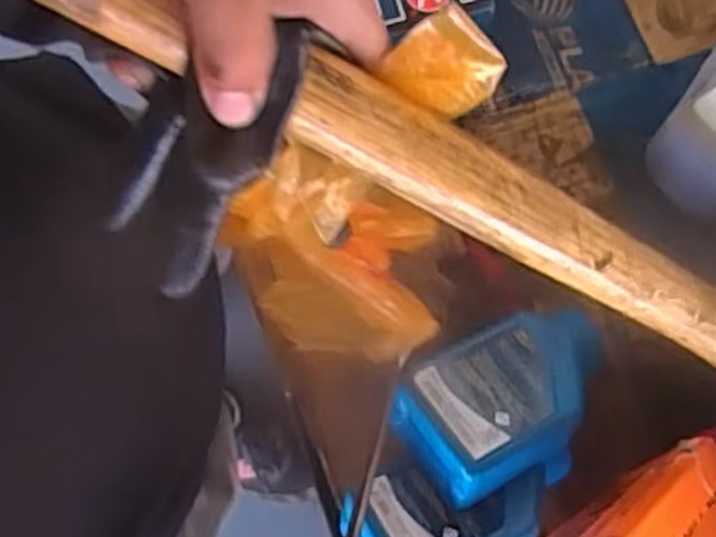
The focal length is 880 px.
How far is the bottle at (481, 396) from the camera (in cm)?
51.9
